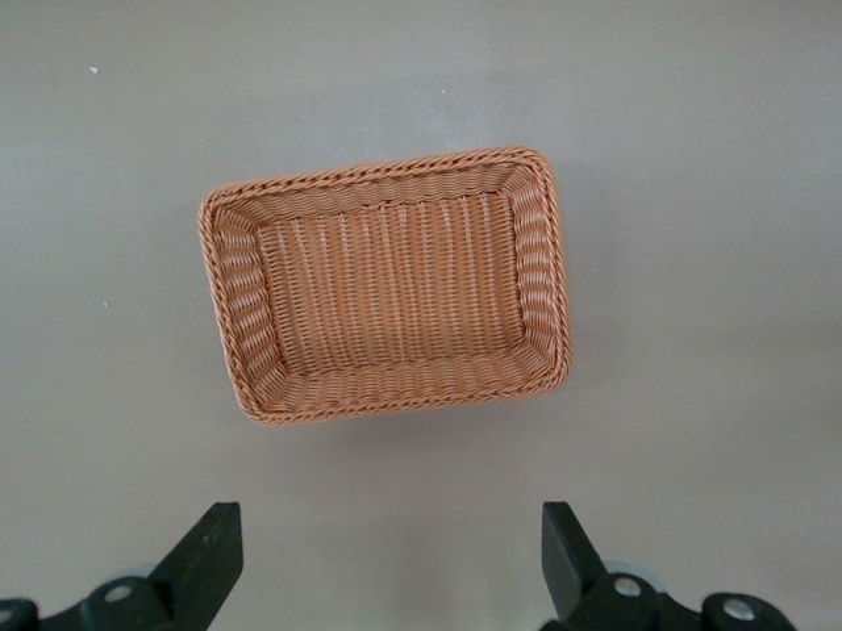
Operator: Compute the up-down displacement of the brown basket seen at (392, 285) from the gripper's pointing axis in the gripper frame. [centimeters]
Robot: Up 6.6 centimetres
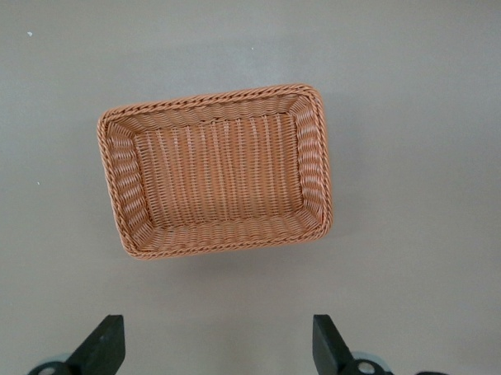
Operator: Compute the up-down displacement of the brown basket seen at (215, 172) from the gripper's pointing axis in the gripper frame. [centimeters]
Robot: Up 7.7 centimetres
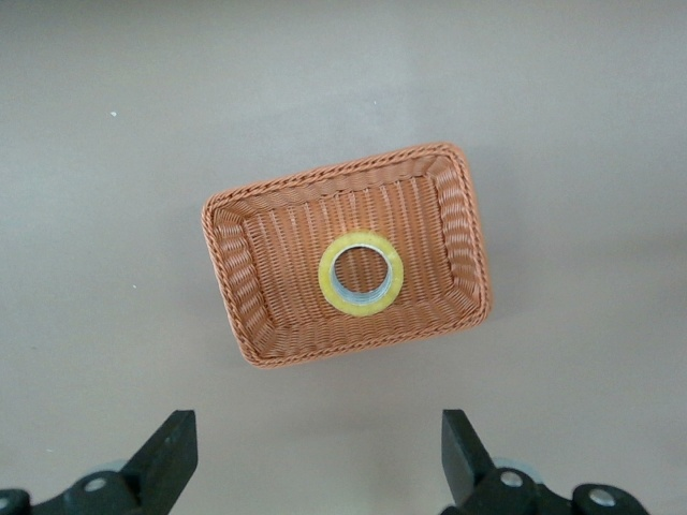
Operator: Compute the up-down displacement of the brown basket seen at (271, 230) from the gripper's pointing axis in the gripper frame. [centimeters]
Robot: Up 7.0 centimetres
